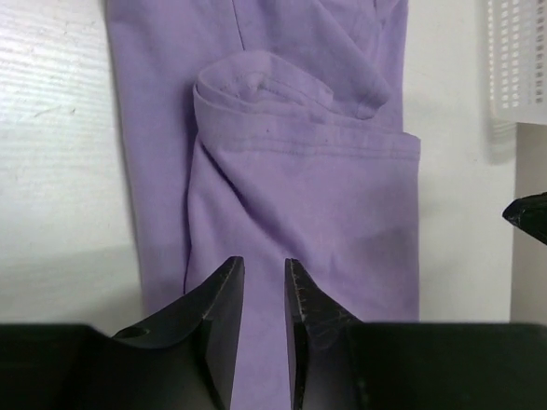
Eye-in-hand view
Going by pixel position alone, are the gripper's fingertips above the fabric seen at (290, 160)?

No.

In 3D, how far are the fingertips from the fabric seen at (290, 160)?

The fabric seen at (290, 160) is 4.1 in away.

